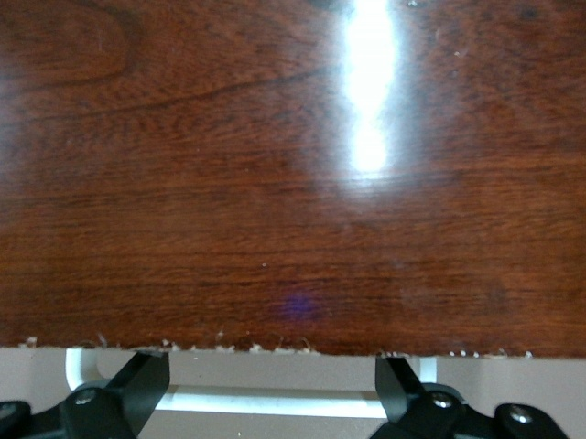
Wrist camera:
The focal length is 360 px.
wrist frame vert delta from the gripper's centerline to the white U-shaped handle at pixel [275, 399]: 0.034 m down
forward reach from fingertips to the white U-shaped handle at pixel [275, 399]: 0.022 m
